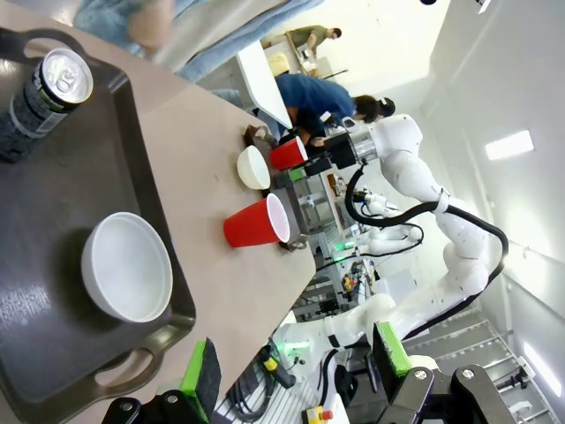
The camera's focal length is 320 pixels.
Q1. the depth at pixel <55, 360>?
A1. 8.5 in

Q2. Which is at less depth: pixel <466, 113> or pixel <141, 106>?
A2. pixel <141, 106>

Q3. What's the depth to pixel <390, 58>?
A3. 150.2 in

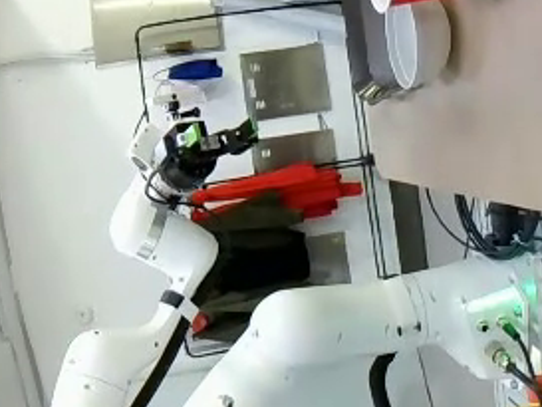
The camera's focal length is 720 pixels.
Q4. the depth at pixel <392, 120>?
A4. 40.8 in

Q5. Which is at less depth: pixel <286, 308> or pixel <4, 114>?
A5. pixel <286, 308>

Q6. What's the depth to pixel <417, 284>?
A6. 39.3 in

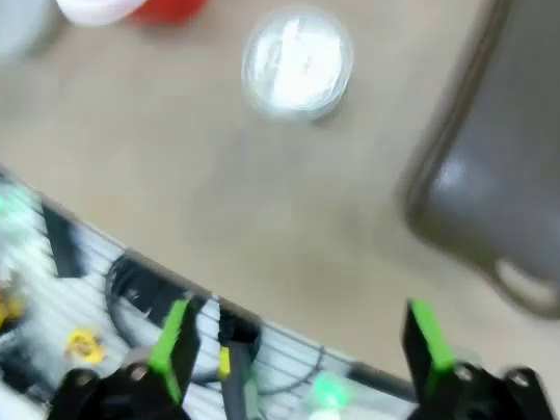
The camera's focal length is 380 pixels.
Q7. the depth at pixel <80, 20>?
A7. 7.7 in

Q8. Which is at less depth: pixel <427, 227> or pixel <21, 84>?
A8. pixel <427, 227>

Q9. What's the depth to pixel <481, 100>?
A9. 10.0 in

